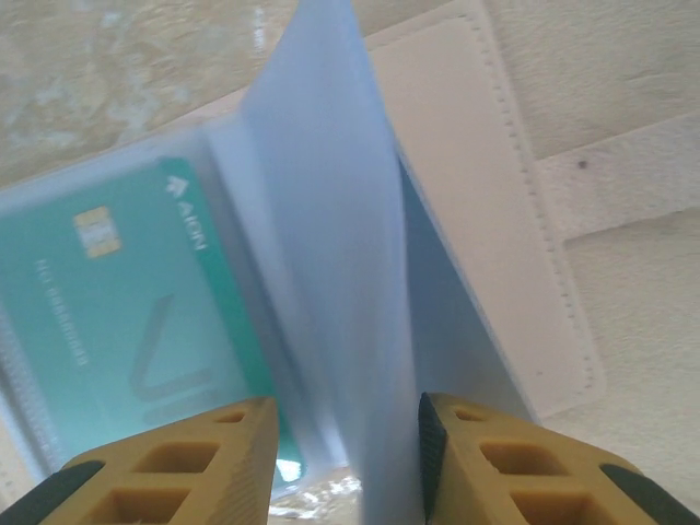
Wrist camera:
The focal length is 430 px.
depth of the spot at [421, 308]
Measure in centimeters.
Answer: 11.3 centimeters
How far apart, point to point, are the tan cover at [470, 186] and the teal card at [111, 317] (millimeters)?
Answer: 97 millimeters
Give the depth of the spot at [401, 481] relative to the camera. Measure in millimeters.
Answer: 80 millimeters
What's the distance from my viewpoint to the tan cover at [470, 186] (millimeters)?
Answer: 113 millimeters
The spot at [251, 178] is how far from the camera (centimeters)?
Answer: 11.0 centimeters
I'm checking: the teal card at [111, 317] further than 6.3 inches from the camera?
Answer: no
